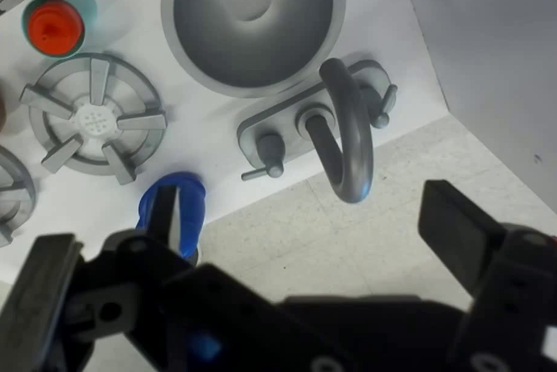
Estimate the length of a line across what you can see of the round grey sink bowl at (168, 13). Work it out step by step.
True size ≈ 16.6 cm
Edges: (161, 15), (343, 15)
Size in pixels = 343 - 161 = 182 px
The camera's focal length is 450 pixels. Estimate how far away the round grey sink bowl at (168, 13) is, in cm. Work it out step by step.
Distance from the camera = focal length * true size / size in pixels = 450 * 16.6 / 182 = 41.0 cm
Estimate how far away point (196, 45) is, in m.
0.43
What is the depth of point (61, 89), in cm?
42.7
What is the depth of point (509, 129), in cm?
31.5
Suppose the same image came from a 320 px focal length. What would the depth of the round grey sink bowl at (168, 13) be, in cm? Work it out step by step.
Distance from the camera = focal length * true size / size in pixels = 320 * 16.6 / 182 = 29.2 cm
